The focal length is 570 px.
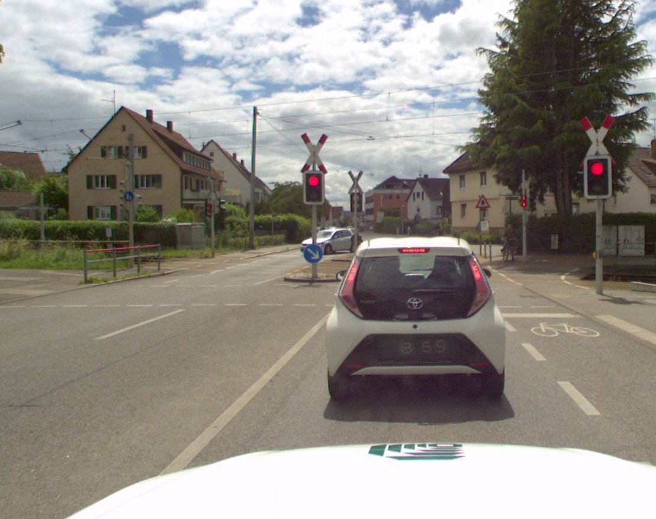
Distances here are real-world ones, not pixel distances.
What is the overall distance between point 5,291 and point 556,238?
21.7m

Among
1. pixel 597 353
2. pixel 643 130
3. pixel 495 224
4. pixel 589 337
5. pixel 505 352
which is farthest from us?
pixel 495 224

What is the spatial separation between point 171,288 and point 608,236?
19.0 m

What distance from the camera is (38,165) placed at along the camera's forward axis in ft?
275

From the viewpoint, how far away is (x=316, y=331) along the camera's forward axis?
8858 millimetres

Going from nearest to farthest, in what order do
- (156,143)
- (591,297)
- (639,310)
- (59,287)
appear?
(639,310), (591,297), (59,287), (156,143)

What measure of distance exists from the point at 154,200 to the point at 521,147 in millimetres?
39505

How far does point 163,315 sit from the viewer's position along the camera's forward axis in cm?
1104

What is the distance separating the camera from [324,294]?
45.9 ft

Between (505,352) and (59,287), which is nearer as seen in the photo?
(505,352)

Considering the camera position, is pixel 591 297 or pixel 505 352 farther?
pixel 591 297

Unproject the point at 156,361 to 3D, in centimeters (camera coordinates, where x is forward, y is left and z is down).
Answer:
(724, 195, 117)

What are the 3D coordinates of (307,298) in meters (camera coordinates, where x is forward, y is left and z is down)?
(13.12, 0.35, 0.84)

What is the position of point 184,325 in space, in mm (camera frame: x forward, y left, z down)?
(9769, 2217, 1030)

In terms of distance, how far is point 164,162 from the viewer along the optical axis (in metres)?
56.6

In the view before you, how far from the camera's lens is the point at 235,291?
14.7 meters

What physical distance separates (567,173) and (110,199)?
44.1 m

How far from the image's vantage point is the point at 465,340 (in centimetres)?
489

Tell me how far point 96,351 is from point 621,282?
1493 cm

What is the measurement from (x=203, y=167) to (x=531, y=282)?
5558 centimetres

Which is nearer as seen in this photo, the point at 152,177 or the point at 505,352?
the point at 505,352

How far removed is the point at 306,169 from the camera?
17.5m

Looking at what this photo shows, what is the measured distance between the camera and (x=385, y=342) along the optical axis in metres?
4.97
